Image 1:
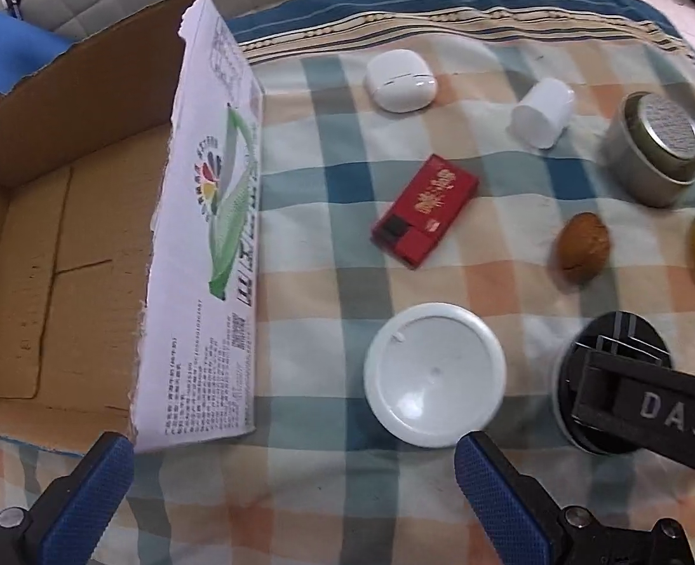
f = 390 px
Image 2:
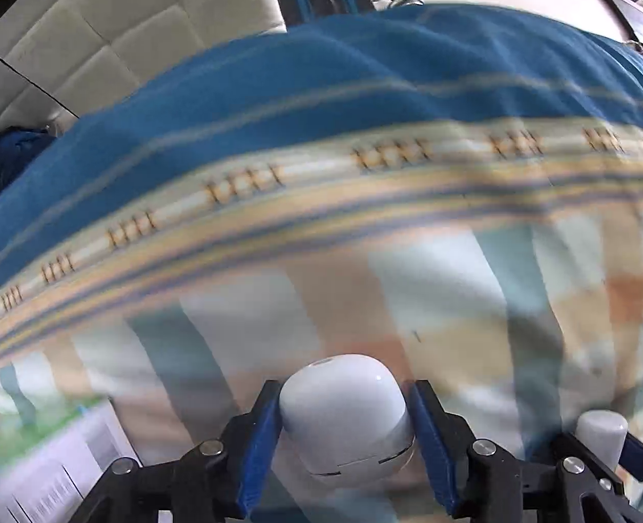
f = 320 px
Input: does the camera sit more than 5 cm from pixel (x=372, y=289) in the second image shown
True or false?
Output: True.
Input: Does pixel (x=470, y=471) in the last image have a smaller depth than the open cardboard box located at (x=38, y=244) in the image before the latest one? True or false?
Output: True.
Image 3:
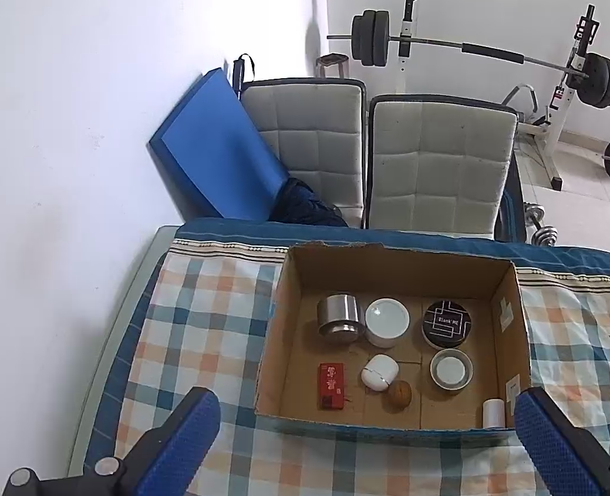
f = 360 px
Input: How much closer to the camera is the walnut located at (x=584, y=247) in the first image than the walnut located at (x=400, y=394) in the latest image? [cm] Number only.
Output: 25.9
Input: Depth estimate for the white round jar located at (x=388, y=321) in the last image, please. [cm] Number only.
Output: 50.8
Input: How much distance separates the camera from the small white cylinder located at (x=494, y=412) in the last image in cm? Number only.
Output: 40.1
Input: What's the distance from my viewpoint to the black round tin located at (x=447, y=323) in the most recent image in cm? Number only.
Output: 49.7
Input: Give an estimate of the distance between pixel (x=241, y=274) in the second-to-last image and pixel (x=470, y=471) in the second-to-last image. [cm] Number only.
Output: 9.5
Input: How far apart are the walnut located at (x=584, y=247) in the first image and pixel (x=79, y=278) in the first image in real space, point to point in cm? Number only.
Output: 34.7
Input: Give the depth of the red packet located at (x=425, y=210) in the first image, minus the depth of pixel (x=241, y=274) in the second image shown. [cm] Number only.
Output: 10.7
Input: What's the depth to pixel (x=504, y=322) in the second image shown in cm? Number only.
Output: 10.7
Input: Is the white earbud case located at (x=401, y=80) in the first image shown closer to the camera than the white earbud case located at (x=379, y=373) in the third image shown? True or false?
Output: True.
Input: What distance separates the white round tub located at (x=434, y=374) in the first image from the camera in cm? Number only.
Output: 17.6
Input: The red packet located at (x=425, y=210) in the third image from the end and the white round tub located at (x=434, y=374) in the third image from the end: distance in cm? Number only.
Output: 9.3
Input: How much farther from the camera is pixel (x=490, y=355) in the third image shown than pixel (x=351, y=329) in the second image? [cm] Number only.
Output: 37.0
